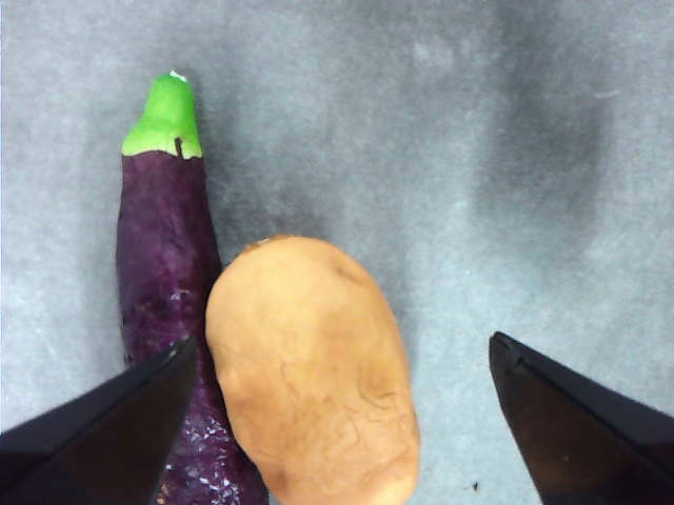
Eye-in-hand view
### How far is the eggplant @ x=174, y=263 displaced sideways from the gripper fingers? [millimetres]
It comes to 55 millimetres left.

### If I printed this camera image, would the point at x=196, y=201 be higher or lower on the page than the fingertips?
The point at x=196, y=201 is higher in the camera image.

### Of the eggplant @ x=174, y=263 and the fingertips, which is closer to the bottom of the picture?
The fingertips are nearer the bottom of the picture than the eggplant @ x=174, y=263.

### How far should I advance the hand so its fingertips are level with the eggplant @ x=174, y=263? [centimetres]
2.9 centimetres ahead.

